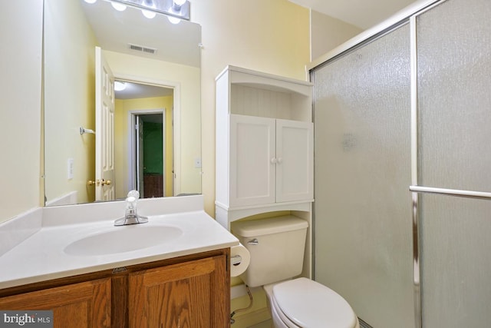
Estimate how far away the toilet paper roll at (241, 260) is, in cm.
92.6
